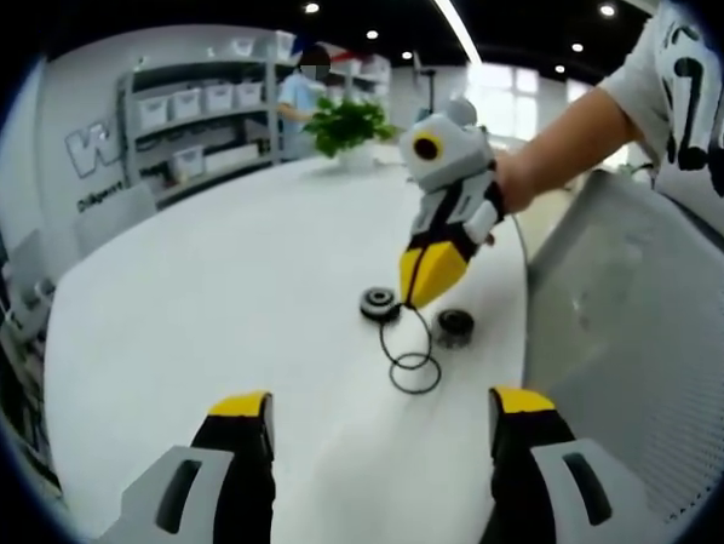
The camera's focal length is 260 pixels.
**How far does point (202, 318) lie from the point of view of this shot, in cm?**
approximately 27.3 centimeters

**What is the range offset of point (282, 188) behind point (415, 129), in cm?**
approximately 59.0 centimeters

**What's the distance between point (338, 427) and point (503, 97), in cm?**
approximately 515.7 centimeters

